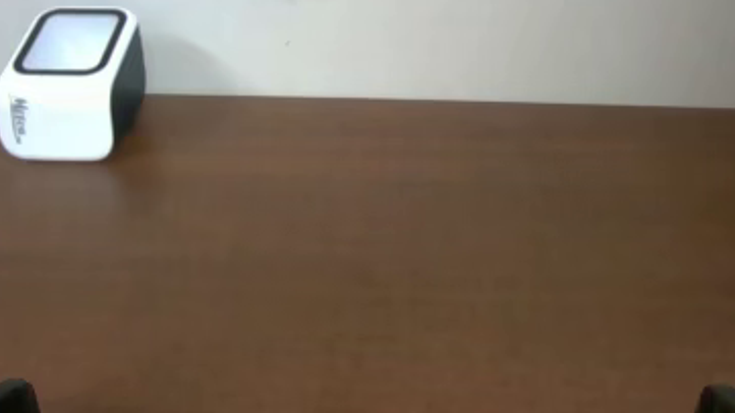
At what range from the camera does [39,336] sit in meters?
0.349

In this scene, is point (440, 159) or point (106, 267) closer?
point (106, 267)

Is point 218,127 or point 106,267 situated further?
point 218,127

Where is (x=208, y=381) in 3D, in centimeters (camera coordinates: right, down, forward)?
(-7.8, 8.5, 32.6)

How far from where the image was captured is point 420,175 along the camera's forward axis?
1.656 ft

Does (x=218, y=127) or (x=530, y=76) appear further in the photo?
(x=530, y=76)

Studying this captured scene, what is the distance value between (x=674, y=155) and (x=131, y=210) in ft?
1.393

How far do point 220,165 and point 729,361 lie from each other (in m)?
0.362

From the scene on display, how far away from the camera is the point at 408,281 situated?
39.5cm

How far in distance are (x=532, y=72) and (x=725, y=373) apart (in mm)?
346

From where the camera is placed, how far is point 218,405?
313 mm

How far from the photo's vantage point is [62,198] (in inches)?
18.38

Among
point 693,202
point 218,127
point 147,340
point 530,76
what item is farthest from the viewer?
point 530,76

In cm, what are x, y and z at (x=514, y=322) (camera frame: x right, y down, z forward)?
(8.0, 6.3, 36.6)

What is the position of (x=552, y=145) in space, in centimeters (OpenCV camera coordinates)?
(15.5, -5.2, 55.3)

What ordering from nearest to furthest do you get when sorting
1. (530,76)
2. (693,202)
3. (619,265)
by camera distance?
(619,265)
(693,202)
(530,76)

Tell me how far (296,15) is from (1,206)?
290mm

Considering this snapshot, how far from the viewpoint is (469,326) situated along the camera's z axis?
1.189ft

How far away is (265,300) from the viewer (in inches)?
14.87

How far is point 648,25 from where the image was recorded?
1.916 feet

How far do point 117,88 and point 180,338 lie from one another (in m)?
0.242

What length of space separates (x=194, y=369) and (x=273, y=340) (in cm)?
4.3

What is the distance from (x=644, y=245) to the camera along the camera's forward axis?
43.0 cm
